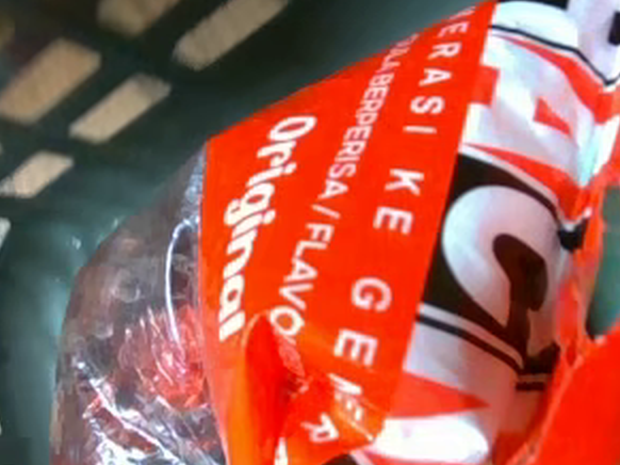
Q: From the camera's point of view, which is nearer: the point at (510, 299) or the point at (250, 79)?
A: The point at (510, 299).
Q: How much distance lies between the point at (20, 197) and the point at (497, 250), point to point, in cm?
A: 14.8 centimeters.
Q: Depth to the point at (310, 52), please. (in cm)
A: 16.9 centimeters.
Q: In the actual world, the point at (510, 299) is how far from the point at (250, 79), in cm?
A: 10.6 centimeters.
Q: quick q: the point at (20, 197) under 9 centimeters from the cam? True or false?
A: False.
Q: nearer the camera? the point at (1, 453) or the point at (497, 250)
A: The point at (497, 250).
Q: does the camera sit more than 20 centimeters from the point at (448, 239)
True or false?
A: False.
